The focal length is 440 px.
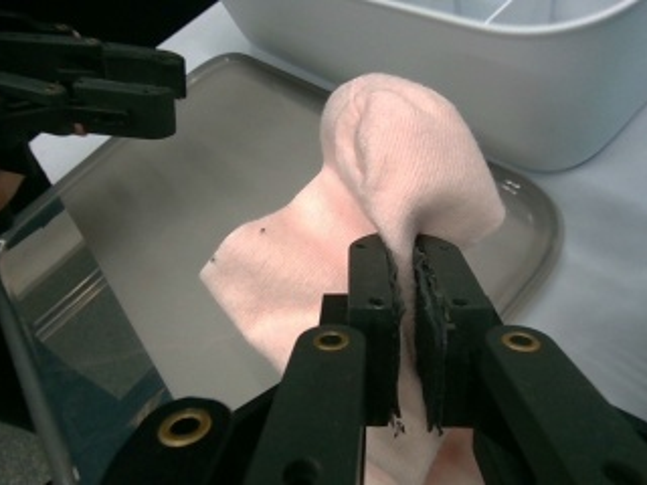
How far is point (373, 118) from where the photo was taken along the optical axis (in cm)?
9.6

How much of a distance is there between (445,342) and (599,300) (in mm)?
115

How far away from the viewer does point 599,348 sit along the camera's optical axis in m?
0.147

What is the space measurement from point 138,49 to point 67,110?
62 mm

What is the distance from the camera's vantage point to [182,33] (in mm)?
426

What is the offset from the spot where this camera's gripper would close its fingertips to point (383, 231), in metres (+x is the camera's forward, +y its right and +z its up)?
(-0.012, -0.005, 0.011)

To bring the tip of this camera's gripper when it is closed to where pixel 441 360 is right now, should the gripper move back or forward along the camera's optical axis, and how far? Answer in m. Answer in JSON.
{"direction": "back", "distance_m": 0.034}

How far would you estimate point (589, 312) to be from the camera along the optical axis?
15.5 cm

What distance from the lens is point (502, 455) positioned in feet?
0.212

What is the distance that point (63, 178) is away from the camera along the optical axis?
34.1 centimetres

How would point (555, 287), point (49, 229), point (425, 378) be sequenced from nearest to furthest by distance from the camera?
1. point (425, 378)
2. point (555, 287)
3. point (49, 229)

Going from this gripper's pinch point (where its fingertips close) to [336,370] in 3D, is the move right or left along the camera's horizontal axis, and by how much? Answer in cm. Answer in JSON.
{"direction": "left", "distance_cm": 1.7}

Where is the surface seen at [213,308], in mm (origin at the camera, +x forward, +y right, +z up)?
(225, -54, -33)

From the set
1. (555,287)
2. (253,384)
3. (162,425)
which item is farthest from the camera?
(253,384)

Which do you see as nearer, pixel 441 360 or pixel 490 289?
pixel 441 360

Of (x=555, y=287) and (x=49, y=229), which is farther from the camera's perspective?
(x=49, y=229)

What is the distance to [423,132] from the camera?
0.094 m

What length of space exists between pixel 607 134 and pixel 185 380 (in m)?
0.217

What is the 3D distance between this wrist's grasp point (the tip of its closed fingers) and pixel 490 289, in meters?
0.079

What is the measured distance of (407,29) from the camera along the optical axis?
0.177 metres

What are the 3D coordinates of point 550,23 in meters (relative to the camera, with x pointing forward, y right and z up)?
(0.201, 0.110, 0.106)

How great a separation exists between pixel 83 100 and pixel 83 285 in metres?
0.118

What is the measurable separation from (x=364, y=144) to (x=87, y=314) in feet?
0.723

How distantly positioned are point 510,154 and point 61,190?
0.312 meters

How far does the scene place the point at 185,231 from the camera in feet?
0.867

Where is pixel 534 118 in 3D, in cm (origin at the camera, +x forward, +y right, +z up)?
(16.5, 8.3, 4.9)
